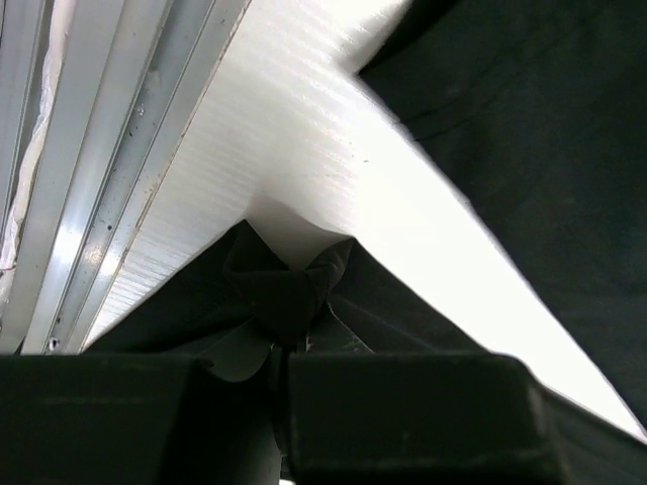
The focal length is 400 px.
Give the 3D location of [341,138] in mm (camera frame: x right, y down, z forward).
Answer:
(7, -30, 111)

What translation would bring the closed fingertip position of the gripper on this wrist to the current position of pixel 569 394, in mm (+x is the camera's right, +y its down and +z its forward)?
(139, 61, 57)

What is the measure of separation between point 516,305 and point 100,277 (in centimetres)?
16.8

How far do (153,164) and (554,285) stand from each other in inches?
5.86

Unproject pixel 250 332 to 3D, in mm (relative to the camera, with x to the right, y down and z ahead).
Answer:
(-15, 20, 94)

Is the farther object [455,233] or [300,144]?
[455,233]

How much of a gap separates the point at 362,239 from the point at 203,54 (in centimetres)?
7.4

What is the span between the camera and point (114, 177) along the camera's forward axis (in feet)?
0.424

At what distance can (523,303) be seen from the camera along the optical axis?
6.19 inches

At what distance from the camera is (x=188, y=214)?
0.428 feet

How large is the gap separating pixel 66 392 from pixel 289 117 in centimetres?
8.9

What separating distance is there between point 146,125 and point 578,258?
150 mm

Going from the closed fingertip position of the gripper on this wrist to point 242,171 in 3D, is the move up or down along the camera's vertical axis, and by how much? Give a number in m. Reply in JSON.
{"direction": "up", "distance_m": 0.039}

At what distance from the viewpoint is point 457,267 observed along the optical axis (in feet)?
0.472

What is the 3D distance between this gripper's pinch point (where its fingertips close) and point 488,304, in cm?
7.5

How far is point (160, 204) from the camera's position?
128 millimetres

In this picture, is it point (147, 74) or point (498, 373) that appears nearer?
point (498, 373)

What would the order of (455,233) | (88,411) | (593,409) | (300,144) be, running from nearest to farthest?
(88,411), (300,144), (455,233), (593,409)

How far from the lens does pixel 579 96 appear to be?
0.102 metres

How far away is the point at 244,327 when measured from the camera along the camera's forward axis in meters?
0.097

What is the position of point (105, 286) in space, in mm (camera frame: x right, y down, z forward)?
(-87, 17, 163)

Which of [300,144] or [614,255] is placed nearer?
[300,144]

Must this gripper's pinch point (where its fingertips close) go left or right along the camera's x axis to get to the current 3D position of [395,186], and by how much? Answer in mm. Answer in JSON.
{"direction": "right", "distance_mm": 30}

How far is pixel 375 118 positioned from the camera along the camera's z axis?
0.350 feet

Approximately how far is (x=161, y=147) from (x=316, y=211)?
0.051m

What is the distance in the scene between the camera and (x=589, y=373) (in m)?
0.192

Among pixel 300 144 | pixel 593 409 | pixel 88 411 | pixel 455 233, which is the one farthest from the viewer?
pixel 593 409
